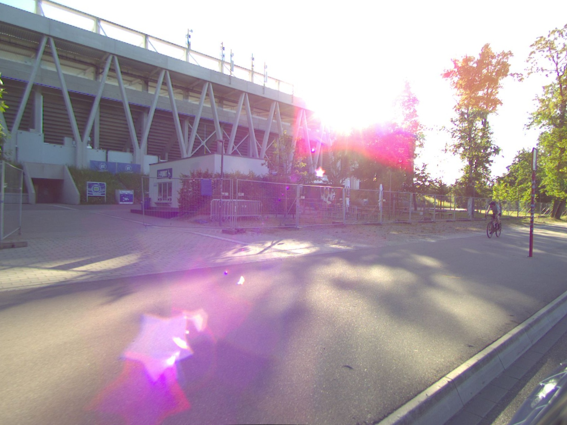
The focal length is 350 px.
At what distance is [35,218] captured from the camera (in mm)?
16947

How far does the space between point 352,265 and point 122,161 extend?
170 ft

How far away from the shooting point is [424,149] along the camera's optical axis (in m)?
50.0

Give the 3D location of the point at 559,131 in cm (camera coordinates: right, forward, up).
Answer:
(3066, 4052, 867)

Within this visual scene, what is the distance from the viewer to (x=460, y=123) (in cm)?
3958

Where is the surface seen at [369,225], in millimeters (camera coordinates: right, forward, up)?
(4548, 18885, -673)

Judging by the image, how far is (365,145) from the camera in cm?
4139

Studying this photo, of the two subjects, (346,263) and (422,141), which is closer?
(346,263)

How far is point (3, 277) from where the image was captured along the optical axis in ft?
17.4

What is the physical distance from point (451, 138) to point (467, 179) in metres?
5.83

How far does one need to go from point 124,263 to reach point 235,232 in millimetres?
6254

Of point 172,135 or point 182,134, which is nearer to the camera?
point 182,134

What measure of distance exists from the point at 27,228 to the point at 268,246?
9472 millimetres

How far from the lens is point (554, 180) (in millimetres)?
49506

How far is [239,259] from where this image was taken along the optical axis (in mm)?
7835

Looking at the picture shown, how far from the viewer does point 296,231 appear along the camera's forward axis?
1461 cm

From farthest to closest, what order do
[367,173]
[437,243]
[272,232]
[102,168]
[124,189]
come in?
[102,168] → [367,173] → [124,189] → [272,232] → [437,243]

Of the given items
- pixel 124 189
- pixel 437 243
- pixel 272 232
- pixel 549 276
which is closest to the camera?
pixel 549 276

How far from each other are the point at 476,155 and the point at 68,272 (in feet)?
143

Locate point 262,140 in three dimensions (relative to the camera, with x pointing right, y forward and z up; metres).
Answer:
(-4.20, 70.33, 13.93)

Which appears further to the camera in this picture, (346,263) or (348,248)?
(348,248)

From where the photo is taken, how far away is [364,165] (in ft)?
162

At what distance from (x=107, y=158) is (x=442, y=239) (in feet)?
162
